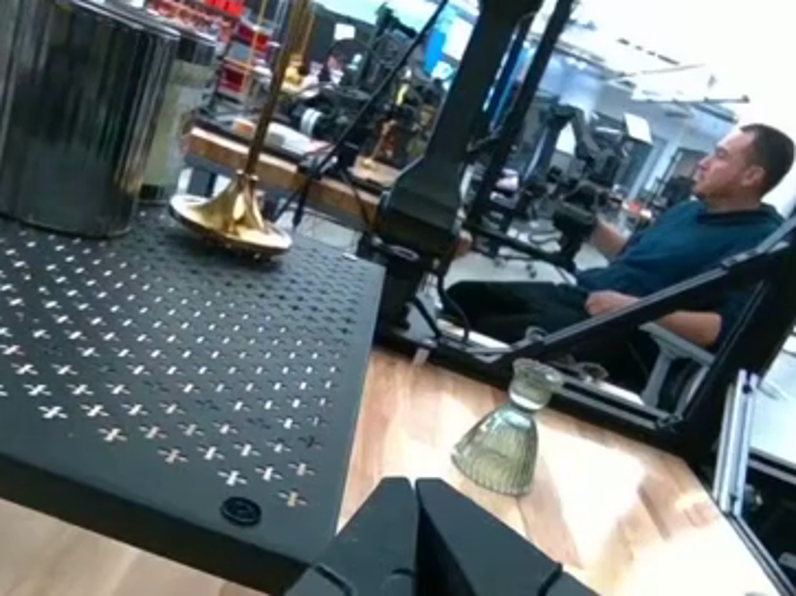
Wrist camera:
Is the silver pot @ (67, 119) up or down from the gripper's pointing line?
Move up.
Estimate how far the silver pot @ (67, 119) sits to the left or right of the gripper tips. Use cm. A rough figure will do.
My estimate is 13 centimetres left.
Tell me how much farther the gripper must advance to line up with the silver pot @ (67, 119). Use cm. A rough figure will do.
About 21 centimetres along the axis.
